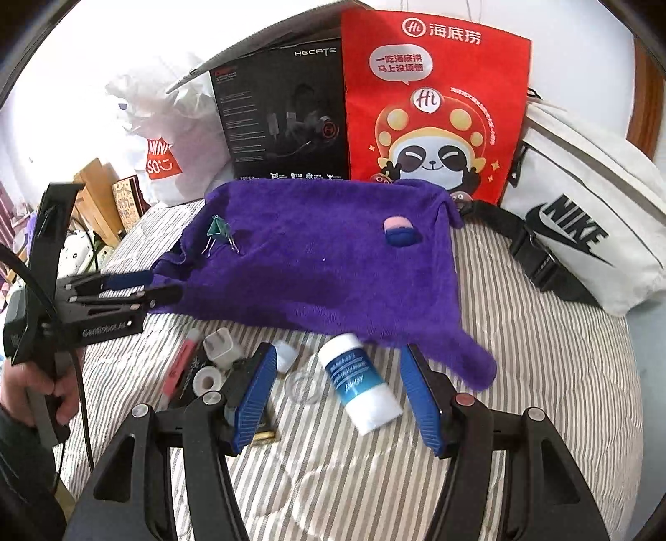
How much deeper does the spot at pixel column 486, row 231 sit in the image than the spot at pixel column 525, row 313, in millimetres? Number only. 88
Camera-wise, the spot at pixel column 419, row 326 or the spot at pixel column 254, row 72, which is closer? spot at pixel column 419, row 326
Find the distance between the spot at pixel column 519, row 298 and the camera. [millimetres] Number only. 234
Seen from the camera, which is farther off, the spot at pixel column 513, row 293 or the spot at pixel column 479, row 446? spot at pixel column 513, row 293
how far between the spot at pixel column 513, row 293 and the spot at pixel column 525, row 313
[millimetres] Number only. 28
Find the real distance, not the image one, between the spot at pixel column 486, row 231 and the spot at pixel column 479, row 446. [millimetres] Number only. 329
